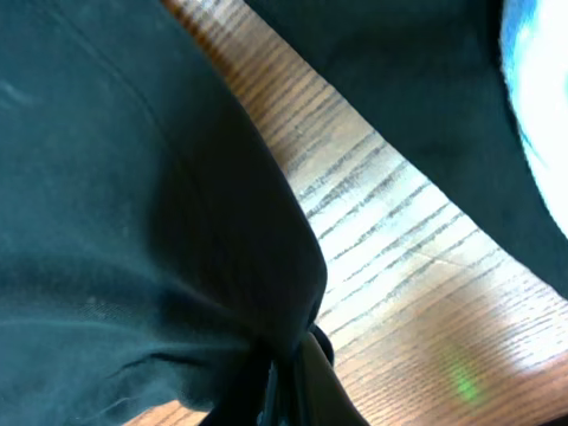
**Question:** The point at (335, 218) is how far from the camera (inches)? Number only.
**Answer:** 5.5

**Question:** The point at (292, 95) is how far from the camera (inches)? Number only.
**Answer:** 4.6

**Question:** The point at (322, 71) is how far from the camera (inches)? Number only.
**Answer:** 4.5

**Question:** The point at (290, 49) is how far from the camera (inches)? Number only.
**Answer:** 4.4

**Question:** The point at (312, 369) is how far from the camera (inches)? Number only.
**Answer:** 2.8

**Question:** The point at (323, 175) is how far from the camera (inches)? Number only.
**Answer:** 5.2

